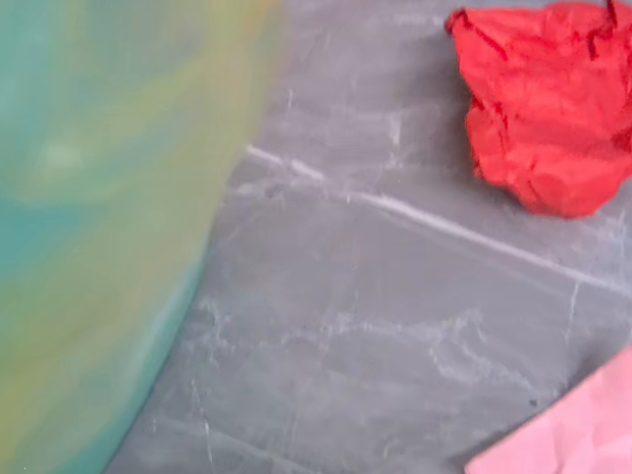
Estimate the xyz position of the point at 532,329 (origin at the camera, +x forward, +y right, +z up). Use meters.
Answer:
(0.260, 0.083, -0.035)

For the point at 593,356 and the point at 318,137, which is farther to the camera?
the point at 318,137

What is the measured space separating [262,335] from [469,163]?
0.121 metres

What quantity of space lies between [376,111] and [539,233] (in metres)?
0.099

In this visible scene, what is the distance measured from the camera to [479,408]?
0.243 metres

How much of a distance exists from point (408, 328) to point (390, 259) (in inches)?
1.27

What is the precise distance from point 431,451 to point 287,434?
5.4cm

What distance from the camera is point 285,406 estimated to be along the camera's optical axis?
0.827 feet

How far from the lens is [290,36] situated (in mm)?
376

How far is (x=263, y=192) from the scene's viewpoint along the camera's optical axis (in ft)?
1.030

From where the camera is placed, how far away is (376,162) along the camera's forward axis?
0.316 metres

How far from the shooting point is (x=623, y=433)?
0.232 m

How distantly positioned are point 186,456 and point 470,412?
0.108 m

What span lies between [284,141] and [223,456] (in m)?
0.151

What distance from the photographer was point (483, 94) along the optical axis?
0.952 ft

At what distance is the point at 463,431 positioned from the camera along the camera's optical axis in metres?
0.240

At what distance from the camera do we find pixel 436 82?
0.342 meters

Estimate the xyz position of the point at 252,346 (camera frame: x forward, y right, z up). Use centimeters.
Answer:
(26.8, -2.7, -4.3)

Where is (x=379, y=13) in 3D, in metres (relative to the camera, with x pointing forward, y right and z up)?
(0.377, 0.033, 0.112)
